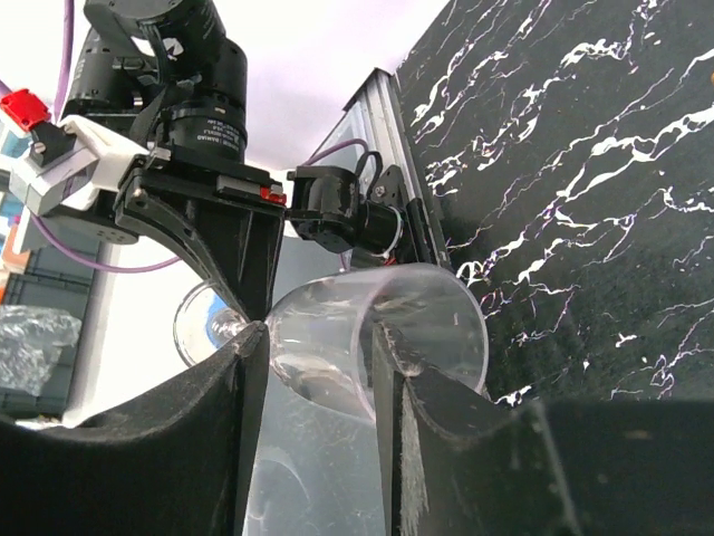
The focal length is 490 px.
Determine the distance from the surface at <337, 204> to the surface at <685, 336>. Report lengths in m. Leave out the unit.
0.333
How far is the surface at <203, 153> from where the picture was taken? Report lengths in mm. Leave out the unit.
299
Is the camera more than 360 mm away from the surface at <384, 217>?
yes
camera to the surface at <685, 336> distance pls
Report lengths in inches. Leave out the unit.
12.6
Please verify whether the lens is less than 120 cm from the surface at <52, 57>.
yes
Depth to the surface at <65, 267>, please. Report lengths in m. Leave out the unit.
2.267
